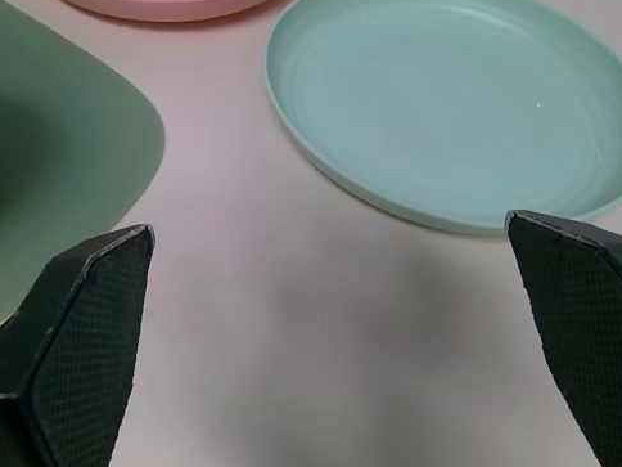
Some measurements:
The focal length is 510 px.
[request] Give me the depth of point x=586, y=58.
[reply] approximately 28.9 cm
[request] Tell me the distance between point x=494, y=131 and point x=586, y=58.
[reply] approximately 8.4 cm
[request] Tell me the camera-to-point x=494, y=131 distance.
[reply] approximately 25.9 cm
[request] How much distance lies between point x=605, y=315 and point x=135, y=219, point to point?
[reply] approximately 17.7 cm
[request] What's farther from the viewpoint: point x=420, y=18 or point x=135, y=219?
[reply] point x=420, y=18
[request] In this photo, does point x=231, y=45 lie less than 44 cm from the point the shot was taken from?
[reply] yes
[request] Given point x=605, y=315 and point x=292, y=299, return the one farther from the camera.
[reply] point x=292, y=299
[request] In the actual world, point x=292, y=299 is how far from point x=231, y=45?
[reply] approximately 16.5 cm
